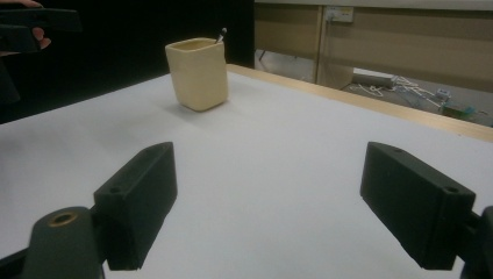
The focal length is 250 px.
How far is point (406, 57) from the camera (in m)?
1.344
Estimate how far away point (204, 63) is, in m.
0.406
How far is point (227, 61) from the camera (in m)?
1.198
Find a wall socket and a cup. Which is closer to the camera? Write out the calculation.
Wall socket: at (337, 14), depth ≈ 145.3 cm
Cup: at (195, 55), depth ≈ 39.4 cm
Compare the depths: 39.4 < 145.3
Answer: cup
